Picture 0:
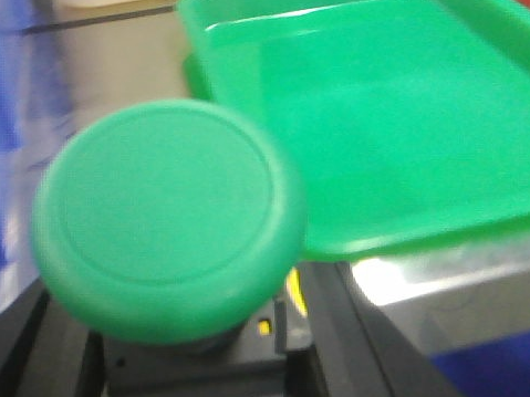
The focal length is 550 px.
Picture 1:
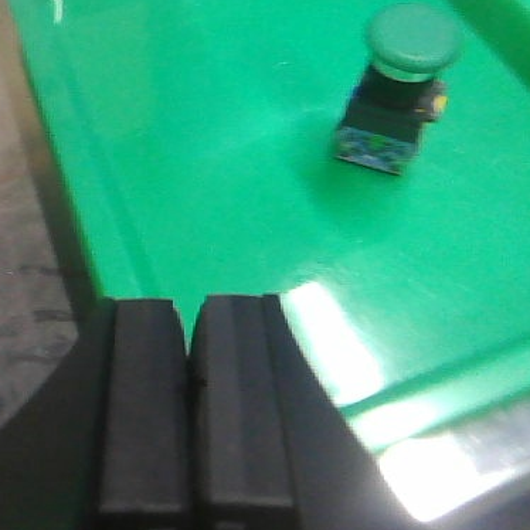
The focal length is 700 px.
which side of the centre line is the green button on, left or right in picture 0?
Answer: Left.
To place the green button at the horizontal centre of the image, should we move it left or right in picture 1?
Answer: Left.
